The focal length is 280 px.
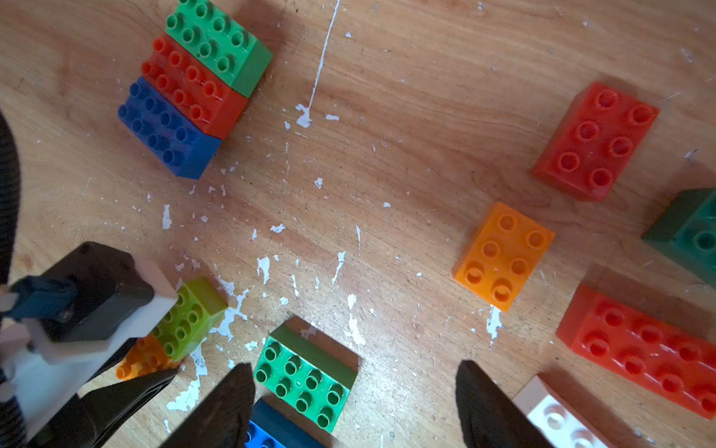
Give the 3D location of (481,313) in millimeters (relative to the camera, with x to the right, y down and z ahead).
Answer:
(76, 51, 178)

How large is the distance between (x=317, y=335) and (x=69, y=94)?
30.8 cm

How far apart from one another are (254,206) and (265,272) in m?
0.05

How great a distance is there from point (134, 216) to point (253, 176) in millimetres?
121

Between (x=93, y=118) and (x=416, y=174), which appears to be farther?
(x=93, y=118)

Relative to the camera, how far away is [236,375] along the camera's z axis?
0.09m

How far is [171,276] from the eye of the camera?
23.6 cm

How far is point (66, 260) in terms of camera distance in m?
0.15

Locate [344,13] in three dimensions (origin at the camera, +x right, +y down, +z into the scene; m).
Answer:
(-0.010, -0.136, 0.193)

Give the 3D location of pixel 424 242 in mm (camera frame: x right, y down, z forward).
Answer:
(43, 11, 185)

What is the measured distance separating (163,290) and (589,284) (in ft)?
0.81

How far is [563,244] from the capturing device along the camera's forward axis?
0.545ft

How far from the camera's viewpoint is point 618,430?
16.3 cm

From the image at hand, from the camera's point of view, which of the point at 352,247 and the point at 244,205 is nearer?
the point at 352,247

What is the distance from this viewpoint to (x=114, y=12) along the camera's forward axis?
244 millimetres

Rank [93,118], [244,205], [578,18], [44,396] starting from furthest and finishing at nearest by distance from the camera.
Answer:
1. [93,118]
2. [244,205]
3. [578,18]
4. [44,396]

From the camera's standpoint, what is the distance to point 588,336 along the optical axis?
146 mm

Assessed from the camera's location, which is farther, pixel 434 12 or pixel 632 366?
pixel 434 12

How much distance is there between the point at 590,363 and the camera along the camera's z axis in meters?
0.17

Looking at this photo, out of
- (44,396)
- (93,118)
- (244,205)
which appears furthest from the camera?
(93,118)

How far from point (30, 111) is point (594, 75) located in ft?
1.54

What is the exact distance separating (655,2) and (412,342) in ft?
0.74

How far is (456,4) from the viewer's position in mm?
175
